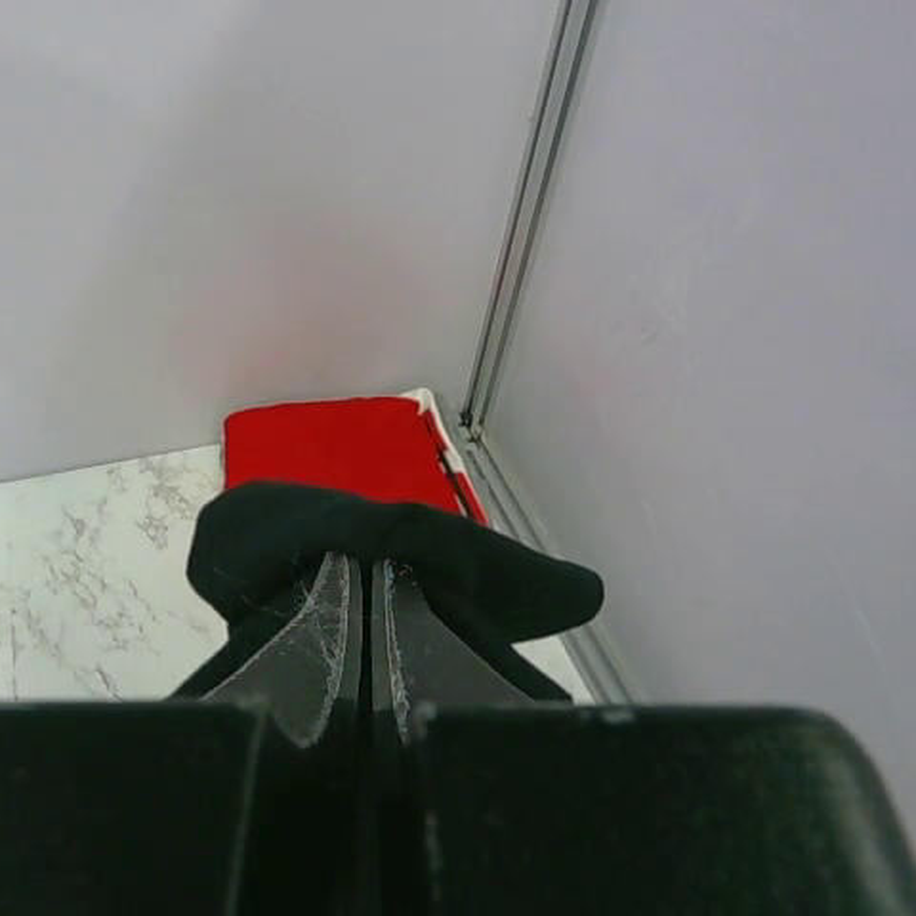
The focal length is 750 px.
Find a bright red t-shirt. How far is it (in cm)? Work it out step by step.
Location: (334, 445)
Opposite edges: (225, 425), (457, 456)
Size in the image = √((457 − 225)² + (456 − 425)²) = 234 px
Physical size ≈ 25.7 cm
Distance = focal length × physical size / size in the image = 750 × 25.7 / 234 = 82.4 cm
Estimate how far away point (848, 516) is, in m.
0.497
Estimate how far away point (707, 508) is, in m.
0.625
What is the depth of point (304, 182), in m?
0.688
